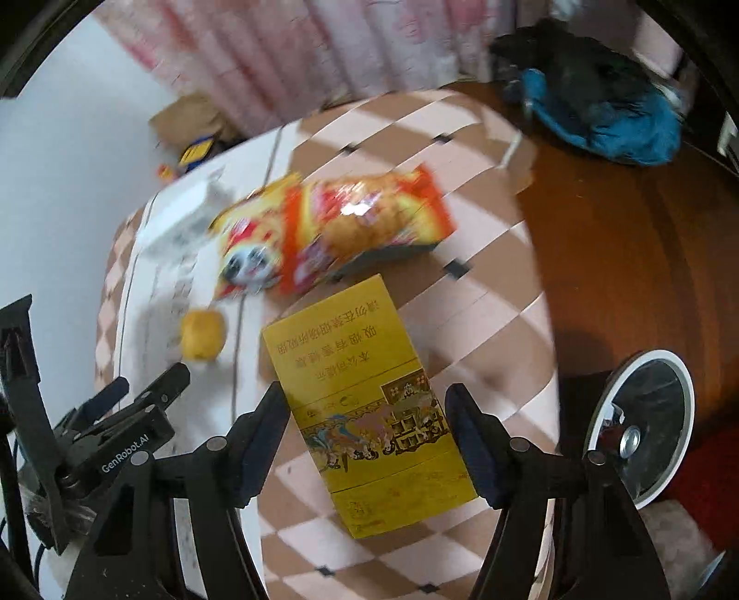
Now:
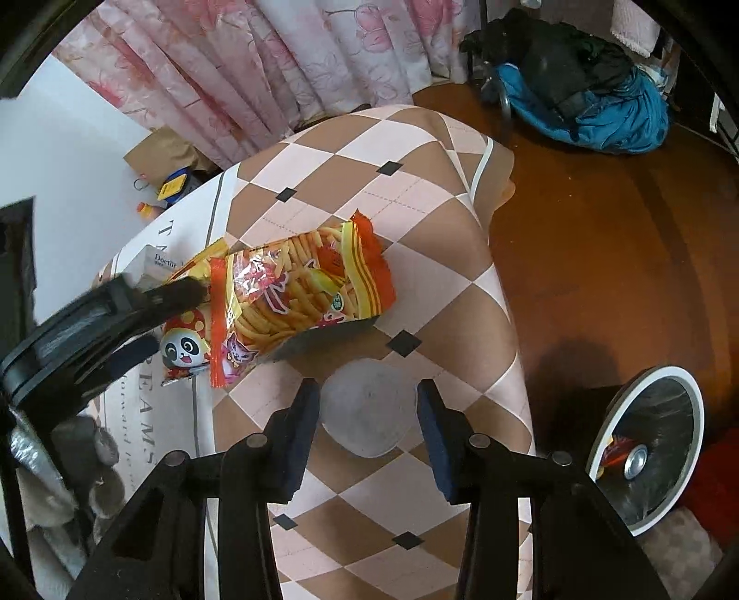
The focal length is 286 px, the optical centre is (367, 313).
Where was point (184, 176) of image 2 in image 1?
[209, 142]
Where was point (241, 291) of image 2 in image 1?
[322, 211]
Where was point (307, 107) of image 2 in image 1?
[336, 88]
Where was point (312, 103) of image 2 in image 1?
[341, 85]
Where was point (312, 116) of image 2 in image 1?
[340, 97]
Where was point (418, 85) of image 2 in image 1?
[444, 79]
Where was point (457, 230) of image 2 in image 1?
[497, 191]
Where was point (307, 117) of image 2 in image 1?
[335, 98]
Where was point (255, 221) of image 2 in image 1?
[317, 168]
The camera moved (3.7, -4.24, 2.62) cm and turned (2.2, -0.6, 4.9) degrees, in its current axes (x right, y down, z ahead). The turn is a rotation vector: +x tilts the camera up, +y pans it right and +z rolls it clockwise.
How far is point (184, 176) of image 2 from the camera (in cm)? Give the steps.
In image 1: (209, 142)
Lens distortion: too large to triangulate
Estimated depth: about 69.3 cm
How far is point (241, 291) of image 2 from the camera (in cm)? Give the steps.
In image 1: (322, 211)
Lens distortion: too large to triangulate
Estimated depth: about 14.8 cm
